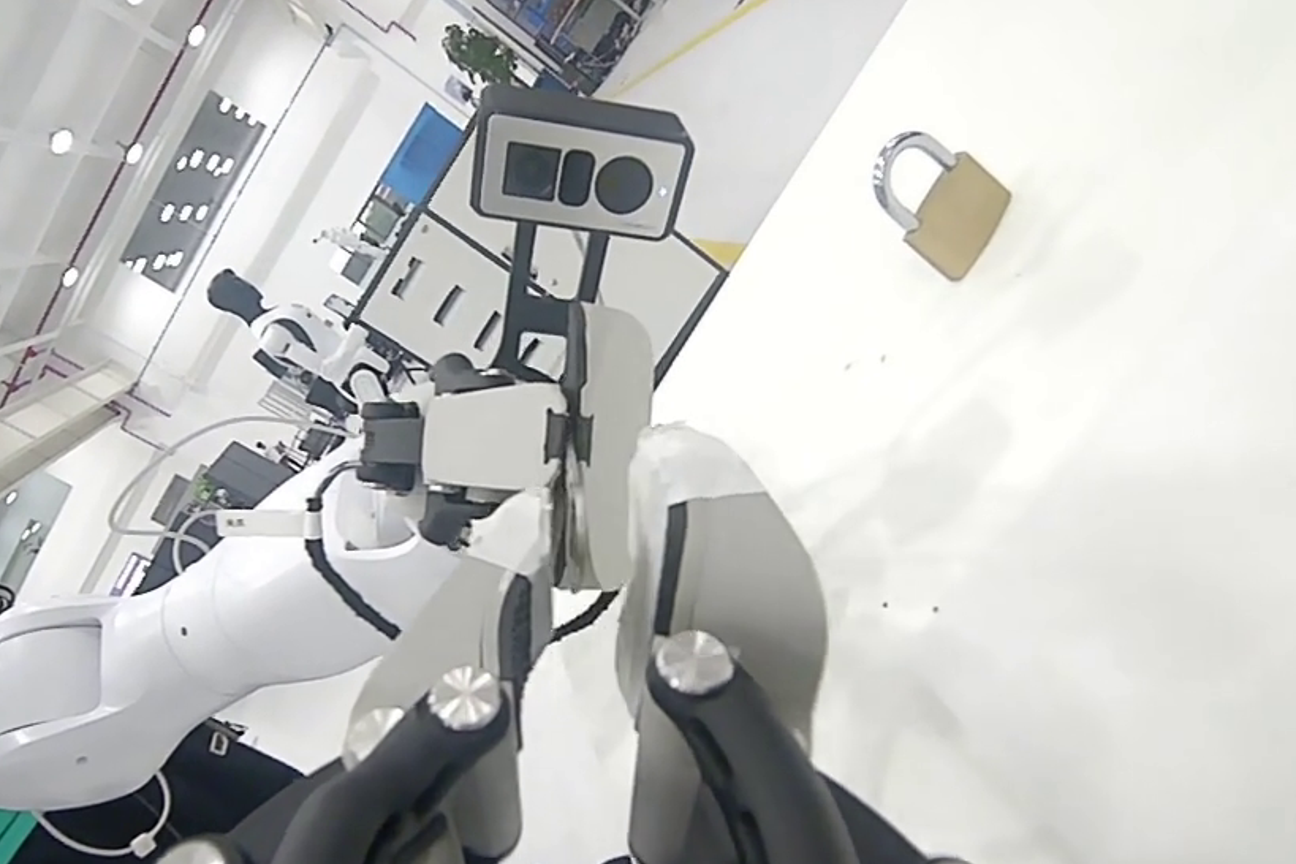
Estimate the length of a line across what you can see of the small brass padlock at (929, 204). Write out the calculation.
Physical span ≈ 4.3 cm
Opposite edges: (904, 235), (970, 157)
Span in pixels = √((970 - 904)² + (235 - 157)²) = 102 px
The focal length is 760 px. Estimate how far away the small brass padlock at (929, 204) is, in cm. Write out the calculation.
Distance = focal length · physical span / span in pixels = 760 · 4.3 / 102 = 32.0 cm
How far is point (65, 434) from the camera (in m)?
5.831
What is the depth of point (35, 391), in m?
5.976
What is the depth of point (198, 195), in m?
5.923
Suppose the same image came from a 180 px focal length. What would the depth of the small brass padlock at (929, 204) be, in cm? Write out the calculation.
Distance = focal length · physical span / span in pixels = 180 · 4.3 / 102 = 7.6 cm
